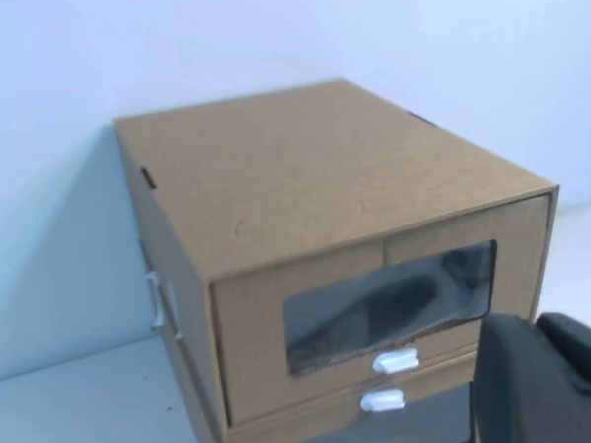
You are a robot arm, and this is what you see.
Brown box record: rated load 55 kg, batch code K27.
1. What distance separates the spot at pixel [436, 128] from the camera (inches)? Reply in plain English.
Measured from the camera, the spot at pixel [436, 128] is 22.3 inches away.
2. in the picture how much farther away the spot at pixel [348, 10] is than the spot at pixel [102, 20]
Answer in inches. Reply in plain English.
The extra depth of the spot at pixel [348, 10] over the spot at pixel [102, 20] is 3.7 inches.
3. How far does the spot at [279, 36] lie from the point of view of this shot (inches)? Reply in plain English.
From the lens, the spot at [279, 36] is about 25.1 inches away.
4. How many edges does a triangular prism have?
A triangular prism has nine edges.
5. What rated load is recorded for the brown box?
The recorded rated load is 55 kg.
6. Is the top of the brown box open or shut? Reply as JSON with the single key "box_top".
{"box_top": "shut"}
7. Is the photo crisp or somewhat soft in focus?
The photo is somewhat soft and slightly blurry.
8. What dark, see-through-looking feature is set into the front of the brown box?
A dark rectangular window is set into the front of the brown box.
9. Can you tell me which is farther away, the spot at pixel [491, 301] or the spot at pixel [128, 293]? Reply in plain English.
Seen from the camera, of the spot at pixel [491, 301] and the spot at pixel [128, 293] the further one is the spot at pixel [128, 293].
